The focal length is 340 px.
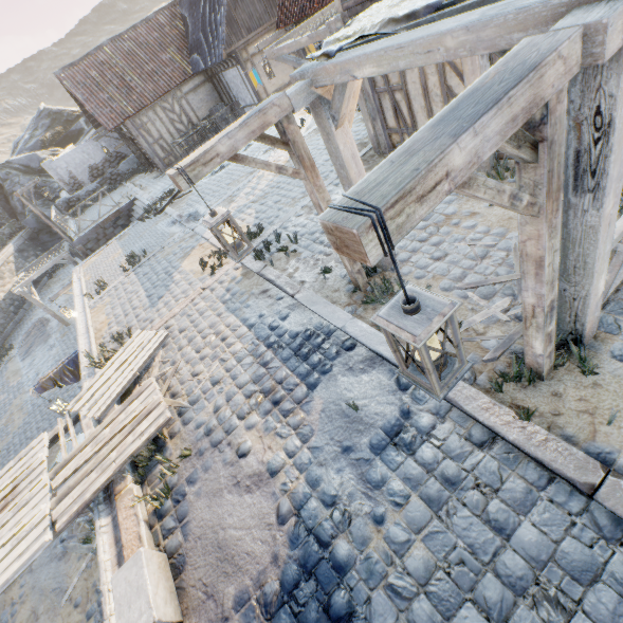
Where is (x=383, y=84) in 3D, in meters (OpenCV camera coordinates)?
(1.48, -4.71, 6.92)

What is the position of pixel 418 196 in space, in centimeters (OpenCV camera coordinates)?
(43, -46, 135)

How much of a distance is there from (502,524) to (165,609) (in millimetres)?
3271

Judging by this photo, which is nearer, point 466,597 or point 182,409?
point 466,597

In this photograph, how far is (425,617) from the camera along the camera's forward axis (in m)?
2.74

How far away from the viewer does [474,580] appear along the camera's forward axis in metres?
2.76

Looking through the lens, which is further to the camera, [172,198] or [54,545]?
[172,198]

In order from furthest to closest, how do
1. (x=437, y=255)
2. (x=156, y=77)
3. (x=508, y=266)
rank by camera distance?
(x=156, y=77) → (x=437, y=255) → (x=508, y=266)

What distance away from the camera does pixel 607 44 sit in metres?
1.62

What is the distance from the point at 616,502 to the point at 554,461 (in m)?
0.43

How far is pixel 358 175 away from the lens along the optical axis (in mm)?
4472

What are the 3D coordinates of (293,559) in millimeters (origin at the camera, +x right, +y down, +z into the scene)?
(-181, 2437, 3399)

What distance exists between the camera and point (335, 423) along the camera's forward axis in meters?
4.15

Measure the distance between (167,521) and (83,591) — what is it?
6.24m

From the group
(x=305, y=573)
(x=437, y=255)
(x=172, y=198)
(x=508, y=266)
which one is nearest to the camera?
(x=305, y=573)

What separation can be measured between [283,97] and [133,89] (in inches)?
730

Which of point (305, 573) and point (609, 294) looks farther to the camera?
point (609, 294)

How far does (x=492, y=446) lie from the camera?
330 cm

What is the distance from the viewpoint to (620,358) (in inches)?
131

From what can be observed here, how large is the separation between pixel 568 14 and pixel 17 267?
3315 centimetres

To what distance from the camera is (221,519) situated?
3979mm

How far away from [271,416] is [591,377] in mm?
3591

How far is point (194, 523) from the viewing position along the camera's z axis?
13.4ft
